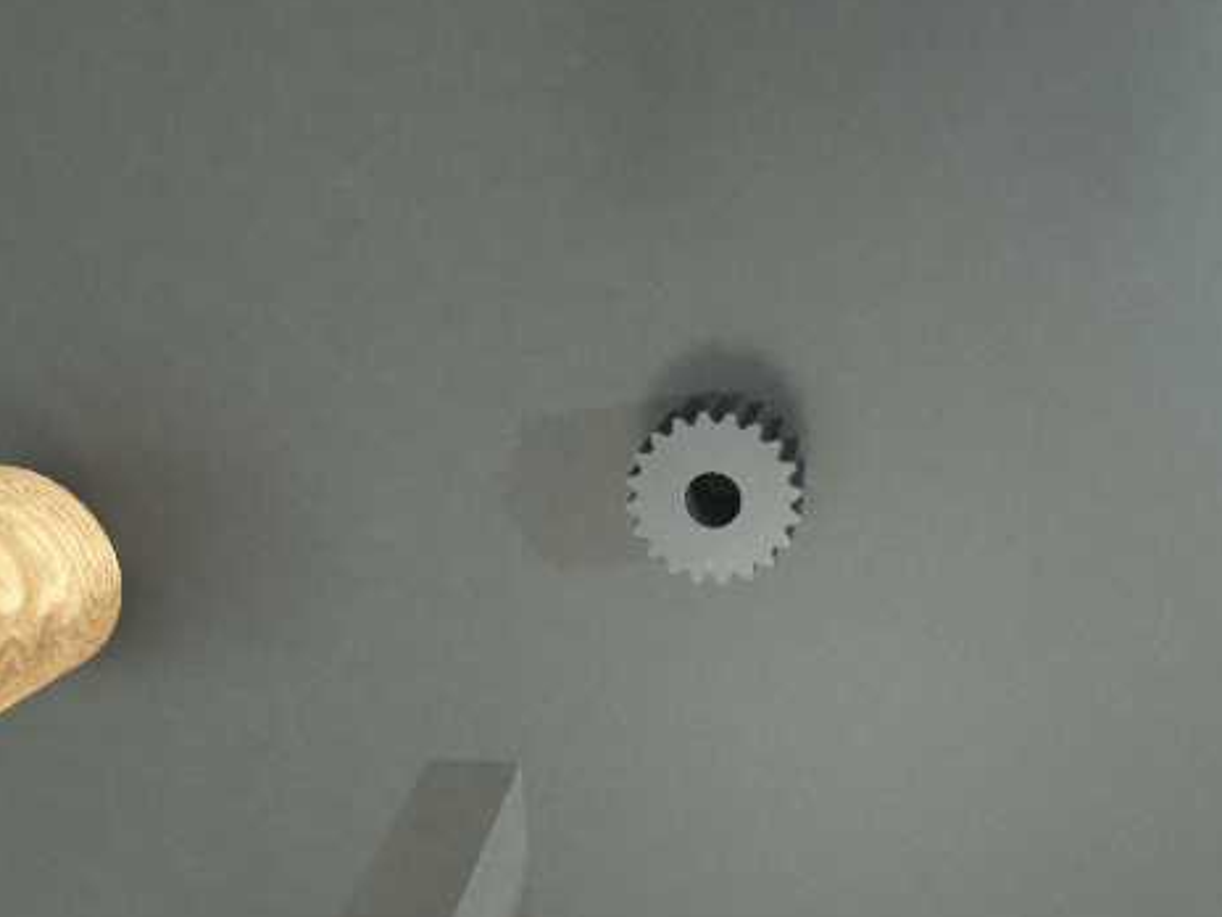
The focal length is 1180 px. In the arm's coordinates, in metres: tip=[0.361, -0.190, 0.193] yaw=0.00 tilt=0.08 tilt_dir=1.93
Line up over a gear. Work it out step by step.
Gear: pixel (704, 515)
Spot straight below the gripper: (871, 482)
Gap right in the picture ~ -0.031 m
Gap up in the picture ~ -0.003 m
Picture right, in the arm's axes = (cos(yaw), sin(yaw)) = (cos(0.00), sin(0.00)) = (1.000, 0.000)
Picture up, in the arm's axes = (-sin(yaw), cos(yaw)) = (0.000, 1.000)
Move = gap right * picture right + gap up * picture up = -0.031 * (1.000, 0.000) + (-0.003) * (0.000, 1.000) = (-0.031, -0.003) m
Target = tip + move = (0.361, -0.190) + (-0.031, -0.003) = (0.330, -0.193) m
Distance to move = sqrt((-0.031)**2 + (-0.003)**2) = 0.031 m
Lined up before moving (within 0.02 m)? 0.031 >= 0.02, so no
